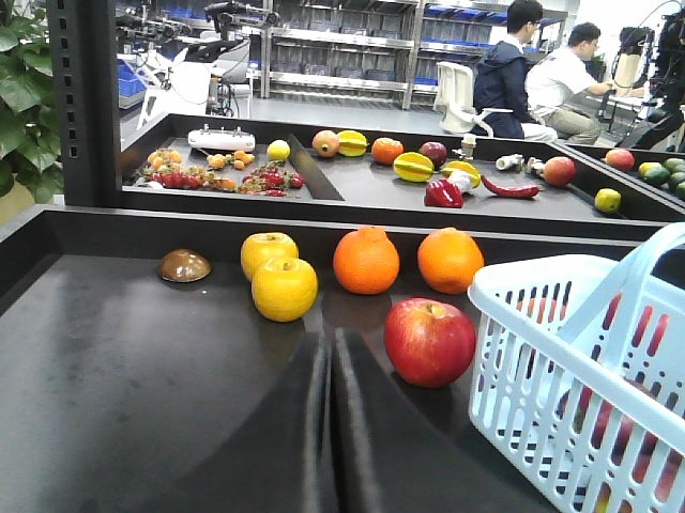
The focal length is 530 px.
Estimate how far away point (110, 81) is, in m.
0.781
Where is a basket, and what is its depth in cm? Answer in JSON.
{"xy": [576, 325], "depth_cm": 38.7}
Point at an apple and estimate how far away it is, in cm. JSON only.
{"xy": [429, 339], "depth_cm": 53.7}
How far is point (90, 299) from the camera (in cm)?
67.0
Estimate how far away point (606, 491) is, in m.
0.392
